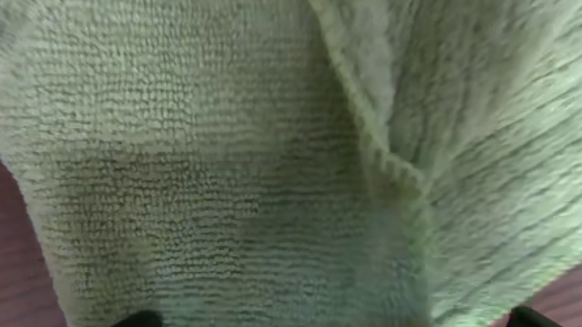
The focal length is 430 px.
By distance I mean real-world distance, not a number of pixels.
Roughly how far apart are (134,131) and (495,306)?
10.7 cm

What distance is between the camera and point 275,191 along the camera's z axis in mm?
102

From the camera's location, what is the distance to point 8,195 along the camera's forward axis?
4.29 inches

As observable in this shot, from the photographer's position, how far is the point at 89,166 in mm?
97

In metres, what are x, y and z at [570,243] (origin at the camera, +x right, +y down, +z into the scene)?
(0.083, 0.024, 0.118)

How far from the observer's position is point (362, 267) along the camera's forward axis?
0.103 m

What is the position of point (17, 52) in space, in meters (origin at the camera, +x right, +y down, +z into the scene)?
(-0.059, -0.024, 0.097)

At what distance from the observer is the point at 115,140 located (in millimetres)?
97

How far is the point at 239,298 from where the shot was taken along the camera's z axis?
10.1cm

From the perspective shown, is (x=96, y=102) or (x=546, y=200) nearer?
(x=96, y=102)

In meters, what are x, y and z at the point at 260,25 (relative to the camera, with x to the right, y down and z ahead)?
(-0.007, -0.032, 0.101)

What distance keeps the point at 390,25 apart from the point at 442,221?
0.177ft

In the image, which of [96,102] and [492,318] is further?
[492,318]

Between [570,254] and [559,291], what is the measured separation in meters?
0.014

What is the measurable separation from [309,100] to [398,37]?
29 mm

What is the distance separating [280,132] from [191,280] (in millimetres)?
40

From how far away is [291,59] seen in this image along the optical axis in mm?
101

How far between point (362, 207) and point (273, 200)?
22 millimetres

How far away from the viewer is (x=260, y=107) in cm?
10.0

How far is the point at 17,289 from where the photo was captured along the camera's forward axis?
0.109 metres
